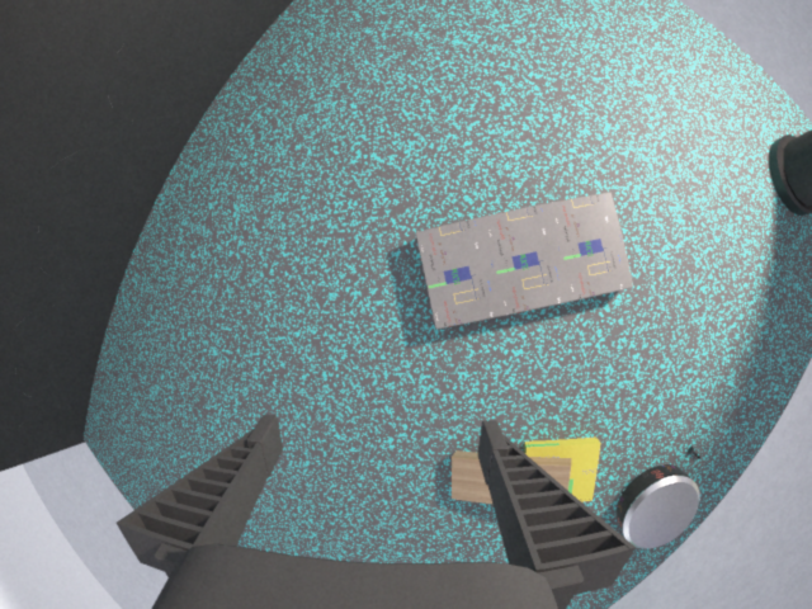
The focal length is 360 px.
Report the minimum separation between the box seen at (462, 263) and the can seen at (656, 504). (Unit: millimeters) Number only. 177
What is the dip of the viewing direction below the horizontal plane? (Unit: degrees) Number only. 78
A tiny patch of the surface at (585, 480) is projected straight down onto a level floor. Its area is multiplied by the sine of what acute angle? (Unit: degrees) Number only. 90
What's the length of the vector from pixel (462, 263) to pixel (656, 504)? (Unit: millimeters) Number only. 284
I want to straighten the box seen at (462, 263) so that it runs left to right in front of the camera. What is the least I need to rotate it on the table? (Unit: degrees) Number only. 12
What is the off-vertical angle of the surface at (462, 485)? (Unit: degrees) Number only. 77
